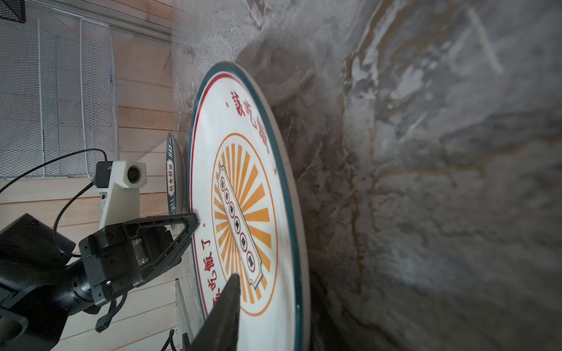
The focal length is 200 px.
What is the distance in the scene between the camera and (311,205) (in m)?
0.090

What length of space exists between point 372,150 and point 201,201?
190 mm

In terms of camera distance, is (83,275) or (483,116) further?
(83,275)

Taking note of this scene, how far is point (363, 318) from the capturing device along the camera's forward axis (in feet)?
0.226

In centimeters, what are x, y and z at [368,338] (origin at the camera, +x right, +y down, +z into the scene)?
(3.5, 5.4, 6.8)

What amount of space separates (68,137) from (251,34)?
0.537 meters

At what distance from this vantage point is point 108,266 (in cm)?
19.9

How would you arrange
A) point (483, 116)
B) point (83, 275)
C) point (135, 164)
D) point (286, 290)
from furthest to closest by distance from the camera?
1. point (135, 164)
2. point (83, 275)
3. point (286, 290)
4. point (483, 116)

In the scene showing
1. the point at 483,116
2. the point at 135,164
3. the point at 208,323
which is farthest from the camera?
the point at 135,164

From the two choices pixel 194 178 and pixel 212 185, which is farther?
pixel 194 178

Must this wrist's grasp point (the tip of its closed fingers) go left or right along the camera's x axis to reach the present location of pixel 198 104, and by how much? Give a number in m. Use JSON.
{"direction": "left", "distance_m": 0.059}

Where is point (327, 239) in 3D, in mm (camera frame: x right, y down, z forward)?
(26, 27, 82)

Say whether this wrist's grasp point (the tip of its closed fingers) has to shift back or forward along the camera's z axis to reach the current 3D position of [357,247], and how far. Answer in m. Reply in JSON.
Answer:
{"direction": "back", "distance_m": 0.024}

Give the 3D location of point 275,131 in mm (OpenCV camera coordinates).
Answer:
(3, -14, 74)

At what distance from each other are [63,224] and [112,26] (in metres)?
0.509

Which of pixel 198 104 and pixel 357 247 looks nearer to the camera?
pixel 357 247

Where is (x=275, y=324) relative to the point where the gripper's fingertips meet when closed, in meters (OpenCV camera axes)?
(0.006, 0.022, 0.005)

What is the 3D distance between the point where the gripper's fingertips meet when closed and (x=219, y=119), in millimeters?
114

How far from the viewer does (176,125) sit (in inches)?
19.69

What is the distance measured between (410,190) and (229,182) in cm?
12.1

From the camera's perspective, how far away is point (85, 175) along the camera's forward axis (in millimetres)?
456

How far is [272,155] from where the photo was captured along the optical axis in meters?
0.075

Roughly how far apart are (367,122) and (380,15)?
0.030m

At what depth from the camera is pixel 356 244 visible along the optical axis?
7.1 cm

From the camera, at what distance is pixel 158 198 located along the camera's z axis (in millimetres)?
616

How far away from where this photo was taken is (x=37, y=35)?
0.389m
